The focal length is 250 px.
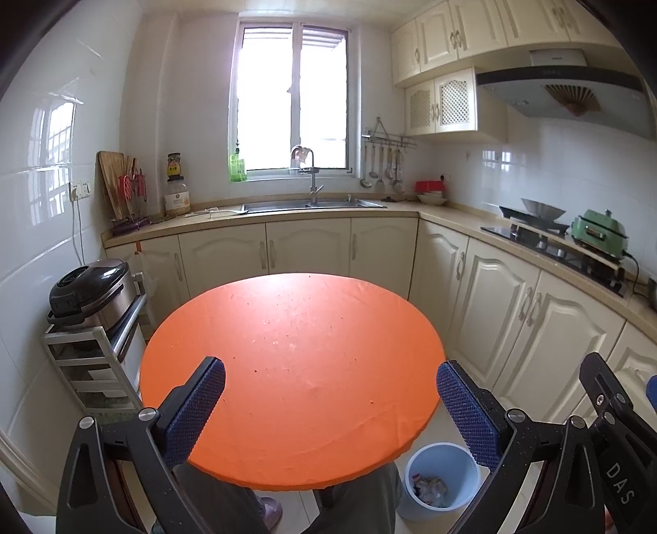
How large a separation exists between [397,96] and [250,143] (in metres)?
1.248

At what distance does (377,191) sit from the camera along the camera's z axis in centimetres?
191.6

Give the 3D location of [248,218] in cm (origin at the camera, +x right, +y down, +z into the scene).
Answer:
(-41.7, -35.7, 125.0)

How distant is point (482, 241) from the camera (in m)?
1.002

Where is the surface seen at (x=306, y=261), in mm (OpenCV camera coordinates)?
(-126, -147, 1451)

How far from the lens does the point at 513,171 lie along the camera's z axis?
44.56 inches

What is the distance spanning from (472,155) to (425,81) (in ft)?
2.085

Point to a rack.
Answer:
(107, 348)

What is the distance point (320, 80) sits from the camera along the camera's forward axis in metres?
1.501

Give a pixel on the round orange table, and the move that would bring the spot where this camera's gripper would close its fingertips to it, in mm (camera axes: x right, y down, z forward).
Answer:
(294, 370), offset (-45, 77, 196)

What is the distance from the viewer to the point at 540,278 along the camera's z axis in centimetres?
73.4

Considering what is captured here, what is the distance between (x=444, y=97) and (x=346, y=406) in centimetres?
177.4

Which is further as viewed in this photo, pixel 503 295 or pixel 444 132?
pixel 444 132

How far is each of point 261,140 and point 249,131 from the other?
12.3 cm

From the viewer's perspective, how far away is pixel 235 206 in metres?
1.559

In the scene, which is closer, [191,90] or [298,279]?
[298,279]

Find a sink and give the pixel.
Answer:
[308, 205]

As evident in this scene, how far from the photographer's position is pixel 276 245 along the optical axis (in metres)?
1.362

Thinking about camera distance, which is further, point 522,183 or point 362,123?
point 362,123

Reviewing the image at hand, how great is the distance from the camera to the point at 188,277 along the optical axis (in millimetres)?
1277
